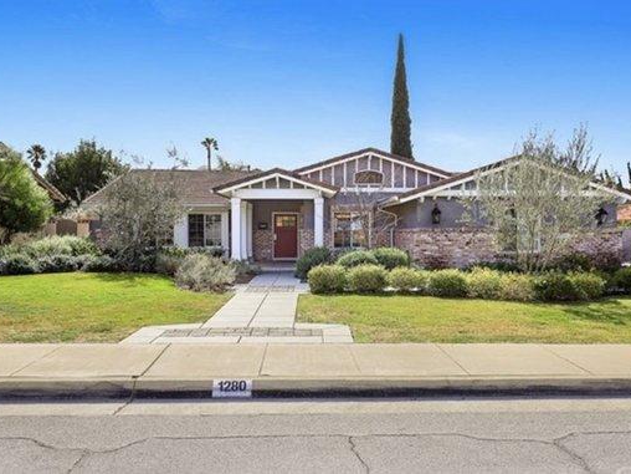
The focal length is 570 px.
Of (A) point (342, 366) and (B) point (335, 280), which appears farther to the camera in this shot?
(B) point (335, 280)

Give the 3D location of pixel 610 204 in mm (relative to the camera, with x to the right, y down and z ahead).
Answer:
(8604, -943, 16380)

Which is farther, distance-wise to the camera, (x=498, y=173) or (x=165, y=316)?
(x=498, y=173)

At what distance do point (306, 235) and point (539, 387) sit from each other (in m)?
16.6

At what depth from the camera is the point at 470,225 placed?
19.1 m

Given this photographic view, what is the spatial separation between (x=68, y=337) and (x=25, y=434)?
150 inches

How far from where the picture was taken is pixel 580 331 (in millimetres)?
8844

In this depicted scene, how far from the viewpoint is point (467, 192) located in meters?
19.3

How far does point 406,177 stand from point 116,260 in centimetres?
1184

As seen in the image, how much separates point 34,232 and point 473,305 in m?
17.7

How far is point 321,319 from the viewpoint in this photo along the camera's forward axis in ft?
34.2

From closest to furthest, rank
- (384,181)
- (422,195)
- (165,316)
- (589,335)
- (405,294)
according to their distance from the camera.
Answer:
(589,335) < (165,316) < (405,294) < (422,195) < (384,181)

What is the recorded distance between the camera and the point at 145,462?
4.44 m

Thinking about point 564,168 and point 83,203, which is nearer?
point 564,168

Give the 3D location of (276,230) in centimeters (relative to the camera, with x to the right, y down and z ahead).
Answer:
(-171, -27, 2521)

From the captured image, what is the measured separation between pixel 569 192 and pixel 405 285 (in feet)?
15.3

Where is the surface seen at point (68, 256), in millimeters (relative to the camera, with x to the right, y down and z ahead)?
(-7831, 632, 18491)

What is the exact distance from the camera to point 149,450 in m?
4.68

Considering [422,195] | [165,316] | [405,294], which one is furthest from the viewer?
[422,195]

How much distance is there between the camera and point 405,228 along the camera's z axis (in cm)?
2133

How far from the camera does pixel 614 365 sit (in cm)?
674

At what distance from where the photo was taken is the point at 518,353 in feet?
24.5

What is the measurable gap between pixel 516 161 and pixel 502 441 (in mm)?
11462
